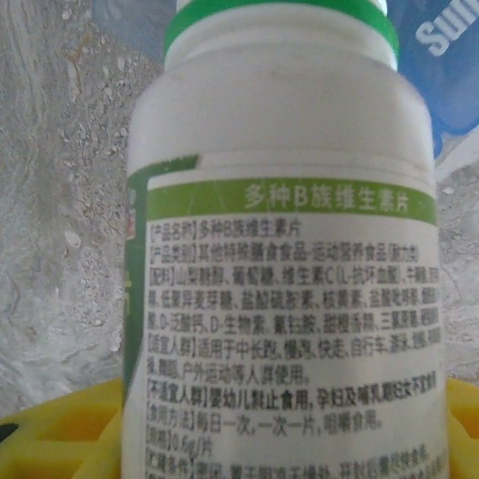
Is 8 centimeters more than the distance from the fingertips to the white pill bottle at (286,229)?

Yes

